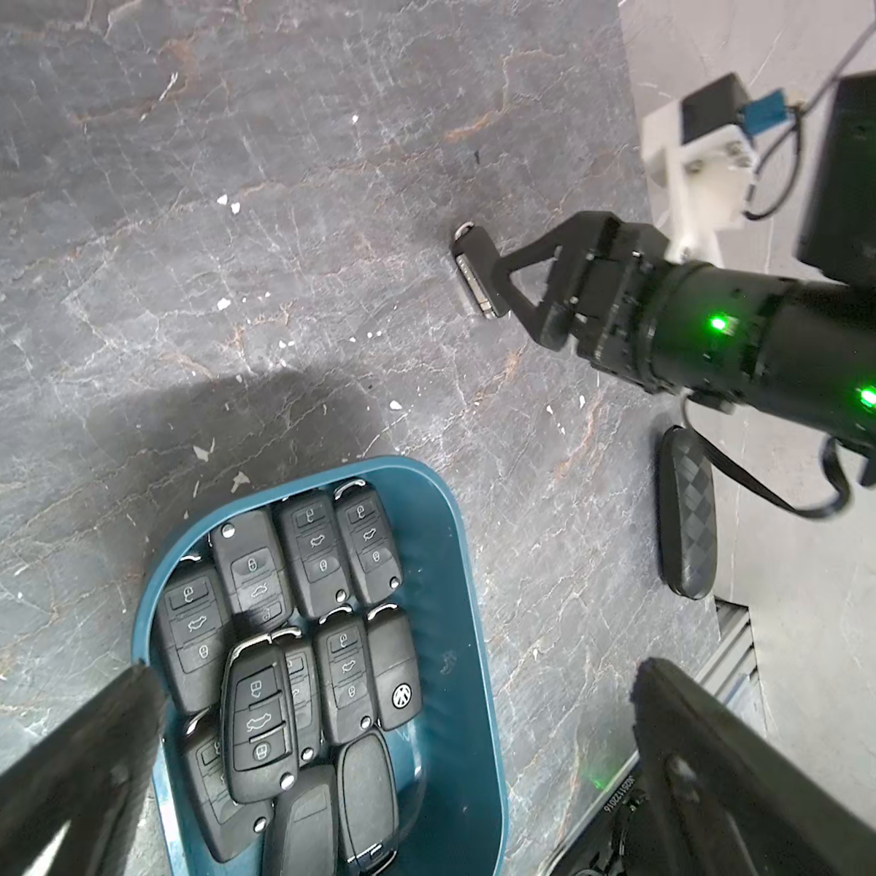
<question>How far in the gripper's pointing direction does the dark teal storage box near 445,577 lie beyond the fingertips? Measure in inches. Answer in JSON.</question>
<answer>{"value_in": 6.0}</answer>
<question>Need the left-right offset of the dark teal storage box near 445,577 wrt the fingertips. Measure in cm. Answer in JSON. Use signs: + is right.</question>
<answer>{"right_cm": 2.8}</answer>
